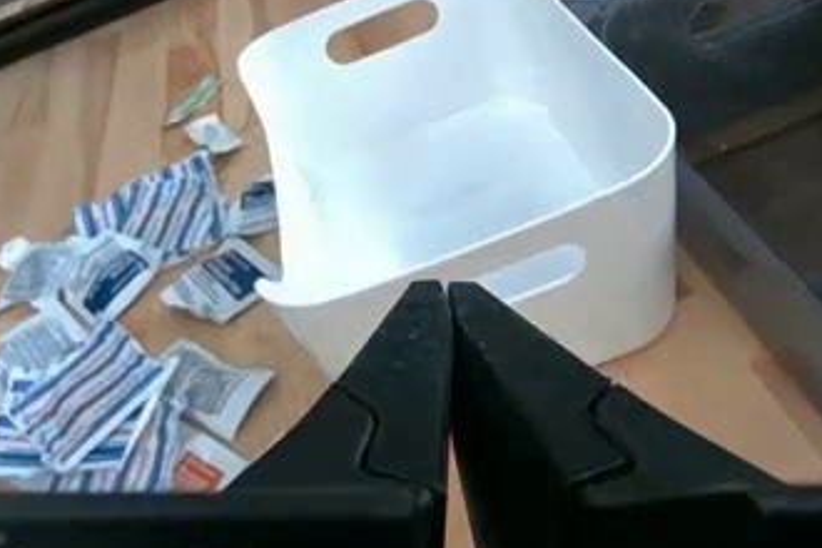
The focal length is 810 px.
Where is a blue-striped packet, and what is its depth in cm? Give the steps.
Position in the image: (80, 399)
Opposite edges: (29, 439), (142, 349)
Size in the image = √((142 − 29)² + (439 − 349)²) = 144 px
Physical size ≈ 5.8 cm
Depth = focal length × physical size / size in the image = 810 × 5.8 / 144 = 32.6 cm
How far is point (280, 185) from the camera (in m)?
0.32
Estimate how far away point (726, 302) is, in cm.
28.1
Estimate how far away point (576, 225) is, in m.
0.23
